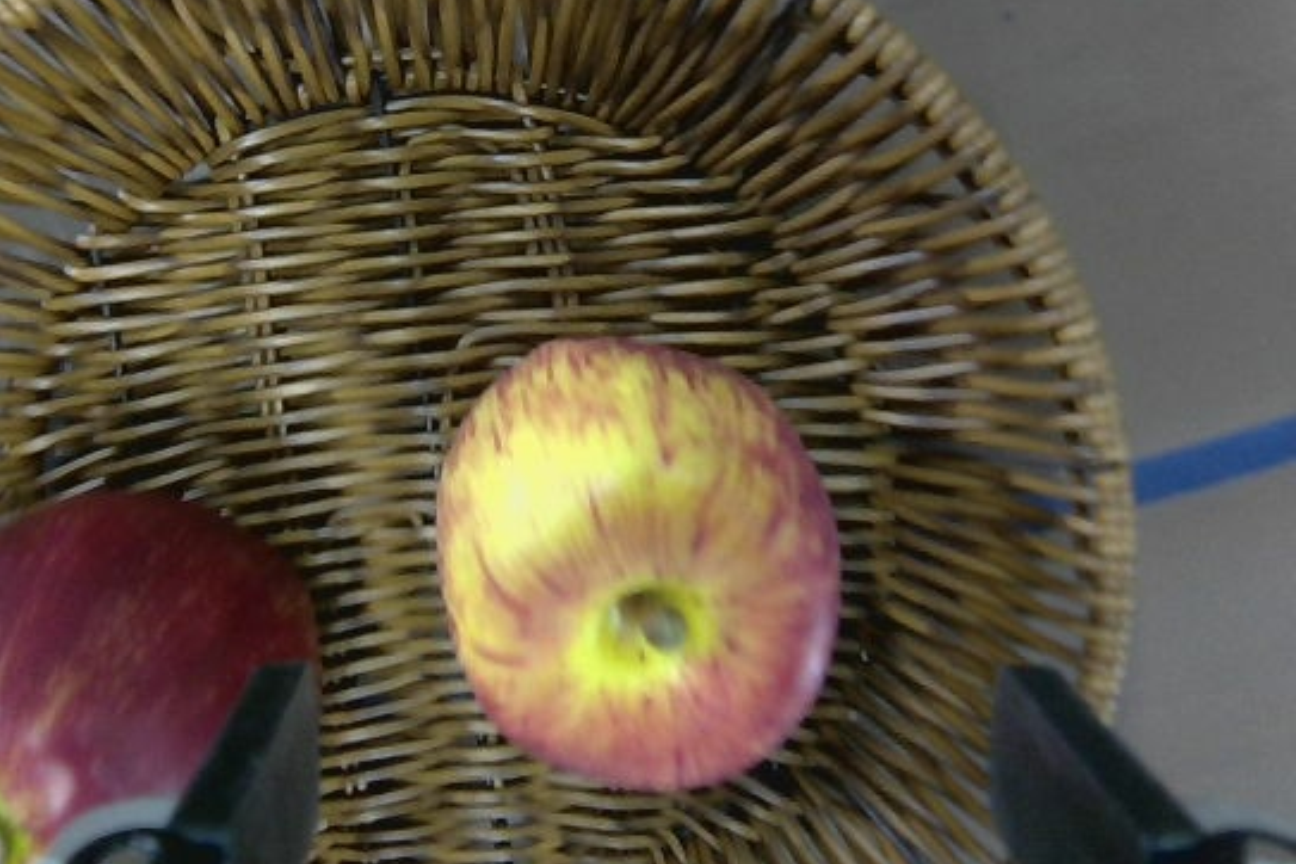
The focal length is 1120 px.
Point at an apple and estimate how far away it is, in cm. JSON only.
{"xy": [640, 535], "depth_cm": 18.6}
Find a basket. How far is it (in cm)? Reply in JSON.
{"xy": [344, 130], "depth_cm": 23.2}
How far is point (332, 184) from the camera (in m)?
0.235
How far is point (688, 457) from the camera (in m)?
0.189
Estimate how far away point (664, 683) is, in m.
0.194
